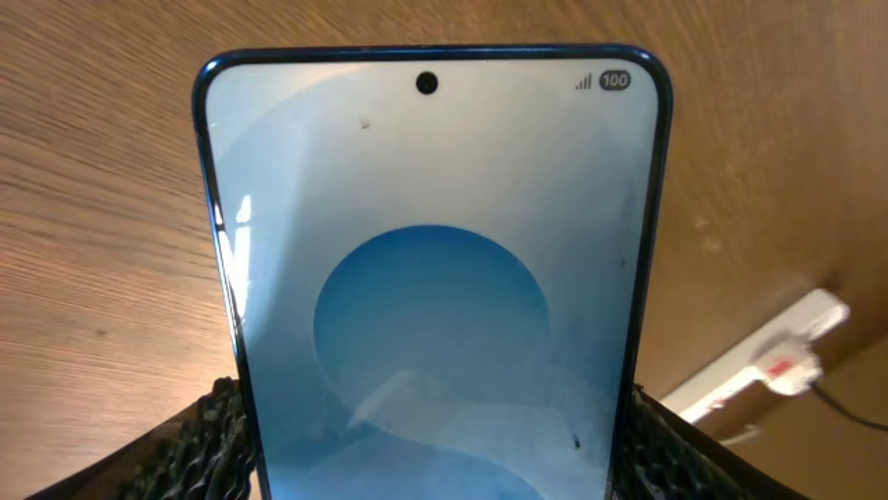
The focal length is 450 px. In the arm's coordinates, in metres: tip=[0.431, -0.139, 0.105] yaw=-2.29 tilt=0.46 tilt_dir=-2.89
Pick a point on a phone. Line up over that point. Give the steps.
Phone: pixel (433, 175)
Going straight down, the gripper lands at: (440, 410)
Error right in the picture ~ 0.003 m
Error up in the picture ~ 0.051 m
Picture right, in the arm's axes = (cos(yaw), sin(yaw)) = (cos(-2.29), sin(-2.29)) = (-0.659, -0.752)
Picture up, in the arm's axes = (-sin(yaw), cos(yaw)) = (0.752, -0.659)
Move = error right * picture right + error up * picture up = 0.003 * (-0.659, -0.752) + 0.051 * (0.752, -0.659) = (0.036, -0.036) m
Goal = tip + move = (0.431, -0.139) + (0.036, -0.036) = (0.467, -0.175) m
Length of the move = sqrt(0.036**2 + (-0.036)**2) = 0.051 m
Already lined up (within 0.02 m)? 0.051 >= 0.02, so no
